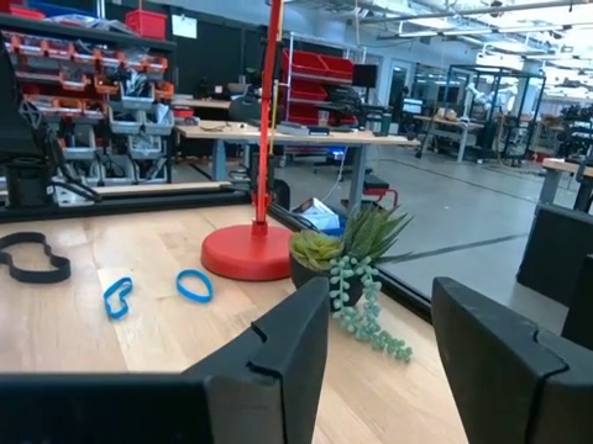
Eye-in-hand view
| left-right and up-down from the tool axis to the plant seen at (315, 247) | 0.039 m left; 0.125 m down |
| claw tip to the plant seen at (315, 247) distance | 0.338 m |
